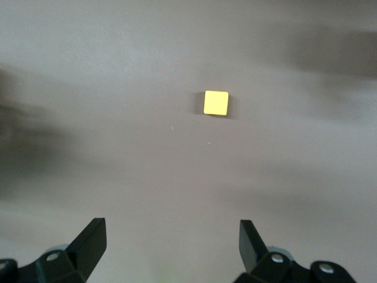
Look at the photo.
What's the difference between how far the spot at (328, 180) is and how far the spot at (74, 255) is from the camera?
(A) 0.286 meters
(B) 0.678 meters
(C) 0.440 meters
C
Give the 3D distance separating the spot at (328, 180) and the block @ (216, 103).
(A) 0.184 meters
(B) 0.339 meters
B
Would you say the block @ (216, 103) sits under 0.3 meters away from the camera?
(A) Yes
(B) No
B
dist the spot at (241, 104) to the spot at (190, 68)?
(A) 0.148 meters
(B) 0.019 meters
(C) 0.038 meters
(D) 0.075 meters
A
